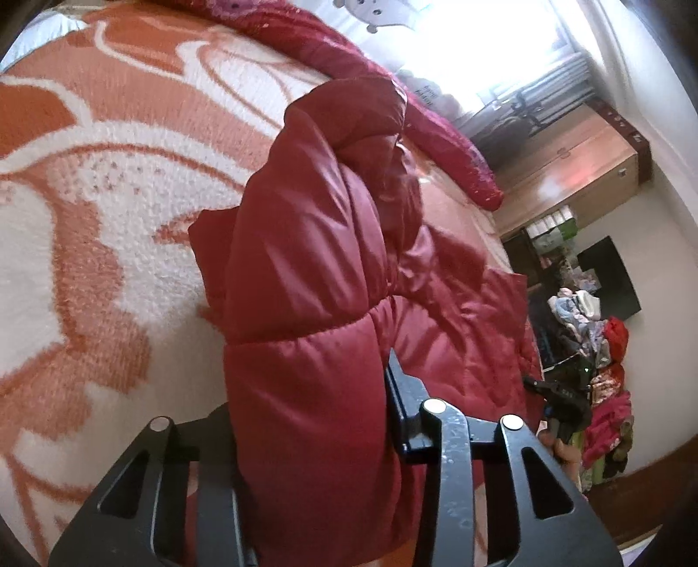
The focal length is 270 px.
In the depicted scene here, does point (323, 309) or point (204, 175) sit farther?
point (204, 175)

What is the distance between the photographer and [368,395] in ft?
0.256

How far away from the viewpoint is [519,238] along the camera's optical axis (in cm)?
173.6

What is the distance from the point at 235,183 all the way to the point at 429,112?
0.888 meters

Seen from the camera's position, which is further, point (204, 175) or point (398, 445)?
point (204, 175)

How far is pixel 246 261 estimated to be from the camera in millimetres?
76

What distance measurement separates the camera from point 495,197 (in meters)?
1.008

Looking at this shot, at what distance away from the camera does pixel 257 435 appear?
6.3cm

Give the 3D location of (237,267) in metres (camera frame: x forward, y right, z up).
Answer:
(0.077, -0.030, 0.006)

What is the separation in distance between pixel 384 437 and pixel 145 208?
0.228 meters

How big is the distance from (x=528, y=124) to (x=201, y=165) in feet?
8.407

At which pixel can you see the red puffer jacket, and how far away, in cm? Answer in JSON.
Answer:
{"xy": [323, 271], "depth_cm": 7.9}

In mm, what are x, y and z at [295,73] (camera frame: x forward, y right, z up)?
(475, -93, 494)

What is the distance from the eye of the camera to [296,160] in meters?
0.088

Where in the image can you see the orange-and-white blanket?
(100, 210)

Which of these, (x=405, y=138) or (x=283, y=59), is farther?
(x=405, y=138)

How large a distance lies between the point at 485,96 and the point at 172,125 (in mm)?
1572

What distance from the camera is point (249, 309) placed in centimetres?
7.3

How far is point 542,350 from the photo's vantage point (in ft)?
4.613
